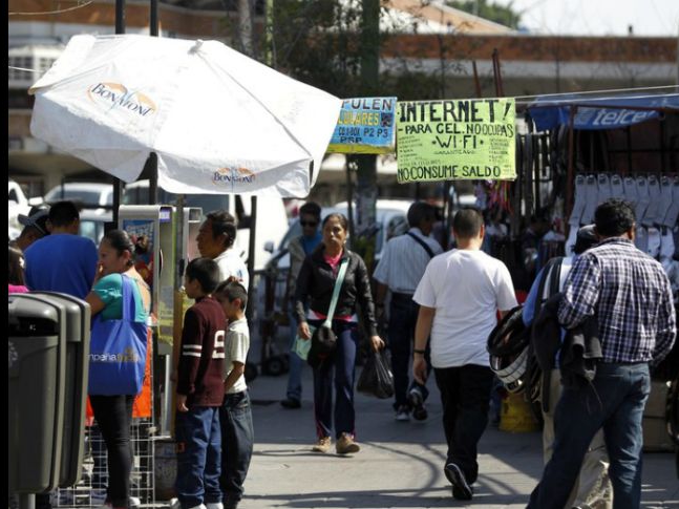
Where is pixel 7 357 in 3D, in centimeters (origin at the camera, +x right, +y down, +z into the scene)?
(-117, 36, 927)

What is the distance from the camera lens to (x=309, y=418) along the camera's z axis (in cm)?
2337

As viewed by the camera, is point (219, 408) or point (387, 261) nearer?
point (219, 408)

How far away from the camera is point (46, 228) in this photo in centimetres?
1817

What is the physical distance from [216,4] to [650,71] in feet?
42.4

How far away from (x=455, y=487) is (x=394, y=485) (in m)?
1.13

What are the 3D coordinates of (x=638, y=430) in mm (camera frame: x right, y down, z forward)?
(1546, 911, 13554)

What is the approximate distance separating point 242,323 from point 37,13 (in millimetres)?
6755

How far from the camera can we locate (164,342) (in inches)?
637

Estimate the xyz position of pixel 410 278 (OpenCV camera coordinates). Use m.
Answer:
(0.61, 0.21, 22.50)

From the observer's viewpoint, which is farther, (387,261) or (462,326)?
(387,261)

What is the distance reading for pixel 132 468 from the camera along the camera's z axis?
1614 cm

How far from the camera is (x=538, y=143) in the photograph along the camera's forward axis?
23.3 meters

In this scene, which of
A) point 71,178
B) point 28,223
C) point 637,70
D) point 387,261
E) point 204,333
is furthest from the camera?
point 71,178

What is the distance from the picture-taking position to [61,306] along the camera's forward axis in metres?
9.73

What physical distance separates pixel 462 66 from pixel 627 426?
22.7 m

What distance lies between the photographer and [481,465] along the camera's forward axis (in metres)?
19.1

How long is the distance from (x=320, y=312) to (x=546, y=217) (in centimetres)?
391

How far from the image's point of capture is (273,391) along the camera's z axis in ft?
86.7

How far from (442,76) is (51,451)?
2437 cm

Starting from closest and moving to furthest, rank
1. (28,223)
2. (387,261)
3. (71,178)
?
(28,223) < (387,261) < (71,178)

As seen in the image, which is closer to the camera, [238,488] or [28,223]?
[238,488]

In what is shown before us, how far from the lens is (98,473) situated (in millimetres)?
15801
